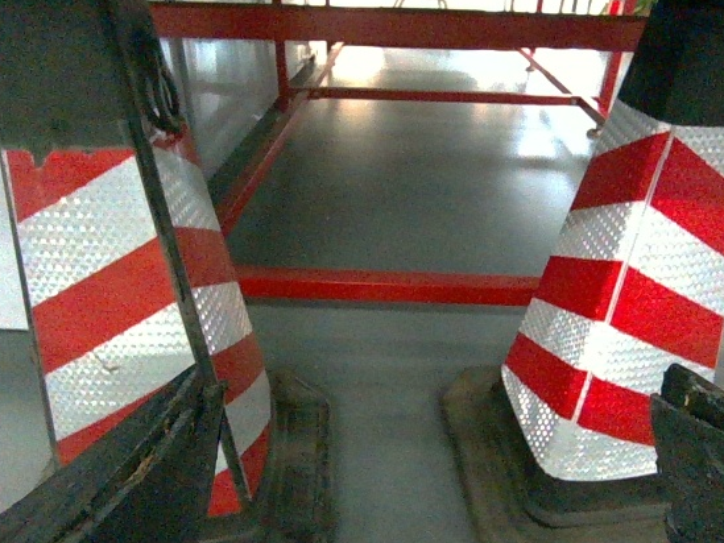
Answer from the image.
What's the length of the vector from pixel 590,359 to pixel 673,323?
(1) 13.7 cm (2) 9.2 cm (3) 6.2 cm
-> (2)
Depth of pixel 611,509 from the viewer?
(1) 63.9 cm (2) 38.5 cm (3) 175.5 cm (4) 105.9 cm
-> (1)
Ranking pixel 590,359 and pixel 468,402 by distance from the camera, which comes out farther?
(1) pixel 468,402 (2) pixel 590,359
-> (1)
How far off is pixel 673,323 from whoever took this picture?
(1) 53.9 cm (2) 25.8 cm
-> (1)
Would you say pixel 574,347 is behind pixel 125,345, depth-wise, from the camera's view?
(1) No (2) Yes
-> (2)
